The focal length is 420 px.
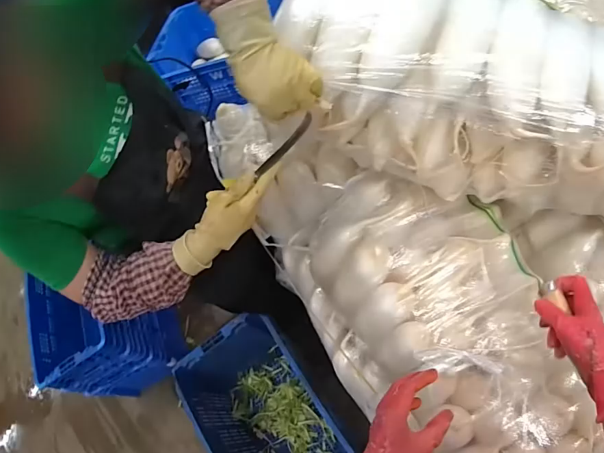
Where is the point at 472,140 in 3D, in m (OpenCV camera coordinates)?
(0.237, -0.128, 0.556)

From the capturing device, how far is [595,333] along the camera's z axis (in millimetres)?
342

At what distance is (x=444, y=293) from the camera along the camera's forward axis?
557 millimetres

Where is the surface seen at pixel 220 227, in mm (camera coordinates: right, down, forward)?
(-114, -1, 574)

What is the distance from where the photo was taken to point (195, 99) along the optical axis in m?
1.295

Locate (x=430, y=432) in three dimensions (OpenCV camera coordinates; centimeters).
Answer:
(12.9, 22.2, 39.7)

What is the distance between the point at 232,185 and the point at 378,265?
24.6 cm

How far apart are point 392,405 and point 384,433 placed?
0.035 m

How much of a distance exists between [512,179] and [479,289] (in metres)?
0.166

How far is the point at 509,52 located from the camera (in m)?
0.469

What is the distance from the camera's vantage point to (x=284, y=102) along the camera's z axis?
0.496 m

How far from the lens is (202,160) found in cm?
83.1

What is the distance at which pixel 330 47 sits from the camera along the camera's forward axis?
1.698ft

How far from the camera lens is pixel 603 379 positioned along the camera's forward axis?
1.035 ft

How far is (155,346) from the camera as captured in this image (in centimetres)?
141.6
